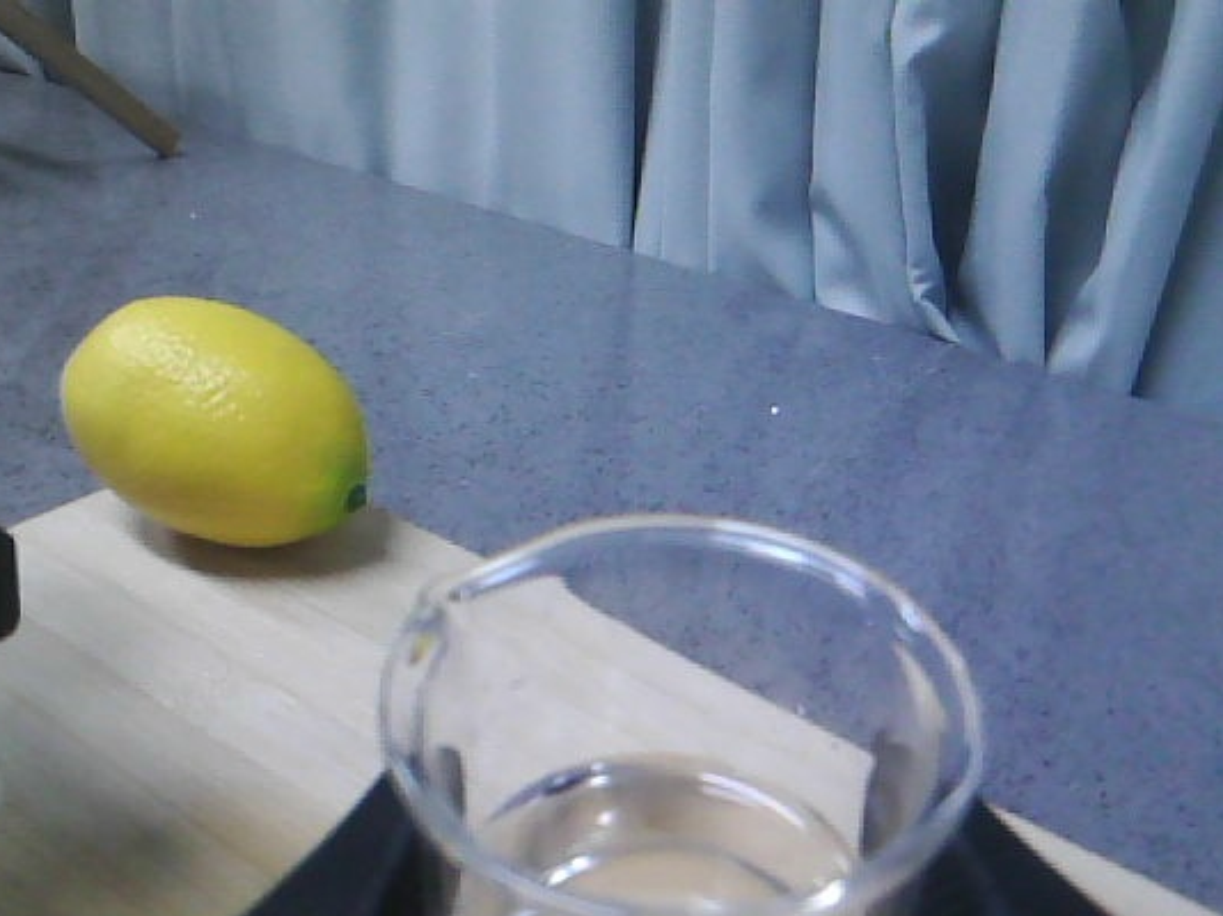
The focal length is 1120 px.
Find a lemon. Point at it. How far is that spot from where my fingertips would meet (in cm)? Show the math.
Where the fingertips would meet: at (680, 829), depth ≈ 11.7 cm
Lemon: at (216, 422), depth ≈ 29.0 cm
Ahead = object depth − fingertip depth = 29.0 − 11.7 = 17.3 cm
Right of the fingertips ≈ -11.8 cm
Down from the fingertips ≈ -5.8 cm
Straight-line distance = √(ahead² + right² + down²) = √(17.3² + (-11.8)² + (-5.8)²) = 21.7 cm
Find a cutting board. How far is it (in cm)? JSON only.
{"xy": [175, 711], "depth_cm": 26.8}
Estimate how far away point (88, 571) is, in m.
0.310
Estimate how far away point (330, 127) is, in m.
0.742
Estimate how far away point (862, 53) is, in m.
0.527
